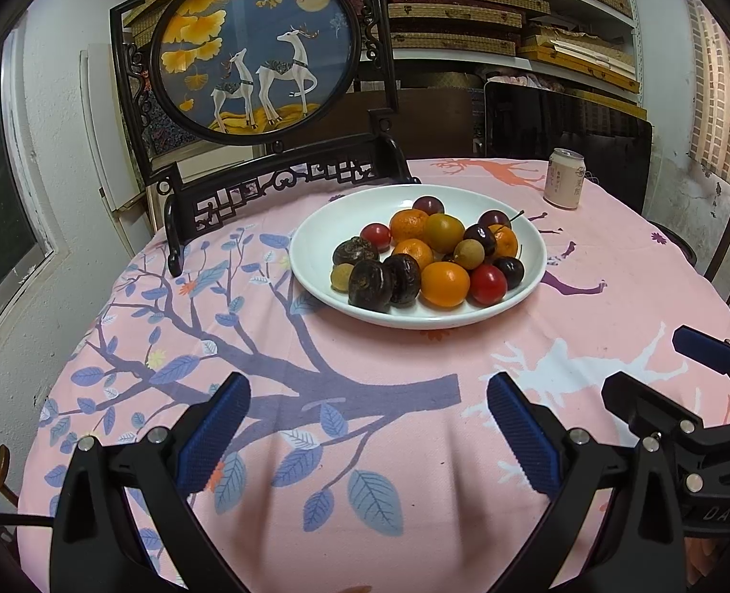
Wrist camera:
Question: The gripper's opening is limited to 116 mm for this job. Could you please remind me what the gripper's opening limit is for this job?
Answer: The gripper's opening is limited to 116 mm.

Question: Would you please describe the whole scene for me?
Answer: A table covered with a pink cloth printed with branches, leaves and animal shapes holds a white plate of small fruits in red, orange, green and dark colours. A pale can stands behind the plate, and an ornate dark stand with a round picture of two white deer is at the back left. Black gripper fingers with blue pads reach in from the bottom, and shelves with stacked boxes are in the background.

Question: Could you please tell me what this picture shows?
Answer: A gripper is facing a table with a pink patterned cloth, on which sit a white plate of assorted fruit, a drink can and a dark decorative frame.

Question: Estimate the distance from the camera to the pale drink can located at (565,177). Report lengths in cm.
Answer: 34.7

